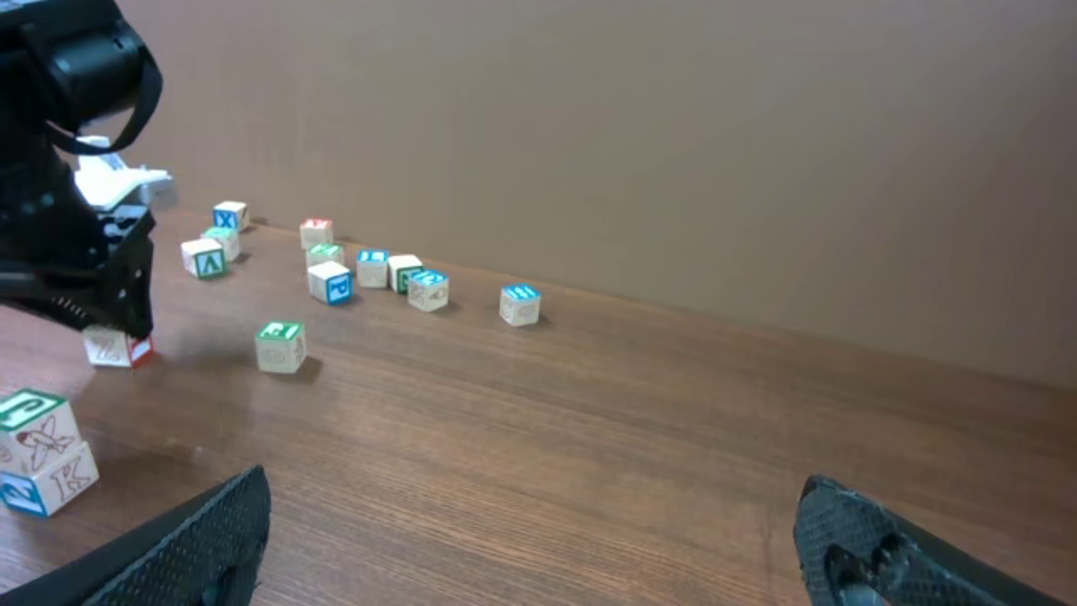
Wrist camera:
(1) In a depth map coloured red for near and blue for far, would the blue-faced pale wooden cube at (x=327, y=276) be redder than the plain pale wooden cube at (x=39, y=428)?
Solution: no
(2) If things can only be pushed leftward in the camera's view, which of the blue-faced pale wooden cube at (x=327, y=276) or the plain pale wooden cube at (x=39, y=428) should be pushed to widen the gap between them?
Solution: the plain pale wooden cube
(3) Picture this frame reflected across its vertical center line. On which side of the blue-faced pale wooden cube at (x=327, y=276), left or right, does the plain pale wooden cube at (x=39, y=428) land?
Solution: right
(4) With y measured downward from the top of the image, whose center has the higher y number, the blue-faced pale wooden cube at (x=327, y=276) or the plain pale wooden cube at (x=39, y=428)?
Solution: the plain pale wooden cube
